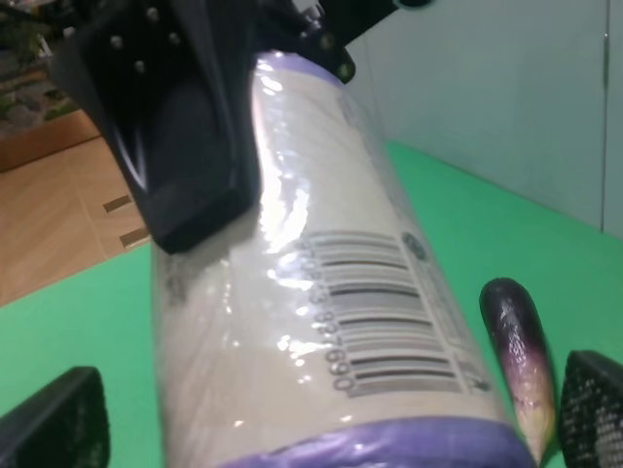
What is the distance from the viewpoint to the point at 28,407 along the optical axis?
0.322 feet

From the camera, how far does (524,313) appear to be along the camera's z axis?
476 mm

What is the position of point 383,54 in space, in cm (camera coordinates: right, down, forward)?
(8.8, -22.8, 75.2)

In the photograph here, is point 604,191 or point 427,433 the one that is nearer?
point 427,433

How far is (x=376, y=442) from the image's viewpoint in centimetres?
8.1

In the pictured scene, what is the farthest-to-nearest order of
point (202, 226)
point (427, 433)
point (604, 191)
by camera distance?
point (604, 191), point (202, 226), point (427, 433)

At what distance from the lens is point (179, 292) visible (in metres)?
0.11

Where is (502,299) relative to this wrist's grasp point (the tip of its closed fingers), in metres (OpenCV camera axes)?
(0.154, 0.024, 0.373)

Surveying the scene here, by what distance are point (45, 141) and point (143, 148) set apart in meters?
2.15

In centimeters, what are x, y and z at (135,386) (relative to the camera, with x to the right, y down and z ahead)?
(-15.7, 13.4, 52.8)

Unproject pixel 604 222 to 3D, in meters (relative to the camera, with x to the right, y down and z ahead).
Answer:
(0.278, -0.012, 0.571)

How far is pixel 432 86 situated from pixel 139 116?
23.76 inches

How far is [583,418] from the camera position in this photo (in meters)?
0.12

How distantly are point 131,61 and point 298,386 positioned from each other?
90mm

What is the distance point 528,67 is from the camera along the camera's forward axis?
555 mm

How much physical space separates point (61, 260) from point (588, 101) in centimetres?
131.2

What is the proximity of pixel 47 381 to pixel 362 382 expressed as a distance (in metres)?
0.56

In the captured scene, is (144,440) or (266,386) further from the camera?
(144,440)

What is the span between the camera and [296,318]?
0.315 feet

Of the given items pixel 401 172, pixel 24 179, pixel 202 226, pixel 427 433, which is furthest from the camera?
pixel 24 179

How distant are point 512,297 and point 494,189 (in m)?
0.23

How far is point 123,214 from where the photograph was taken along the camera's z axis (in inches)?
64.45

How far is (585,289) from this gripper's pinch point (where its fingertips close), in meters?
0.47

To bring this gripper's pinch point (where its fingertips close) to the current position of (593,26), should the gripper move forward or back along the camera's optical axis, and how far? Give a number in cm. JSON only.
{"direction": "forward", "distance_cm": 35.3}

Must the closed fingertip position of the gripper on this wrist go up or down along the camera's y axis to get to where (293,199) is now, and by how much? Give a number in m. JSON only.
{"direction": "up", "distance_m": 0.037}

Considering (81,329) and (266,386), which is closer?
(266,386)

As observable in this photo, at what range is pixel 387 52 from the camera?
74.1 cm
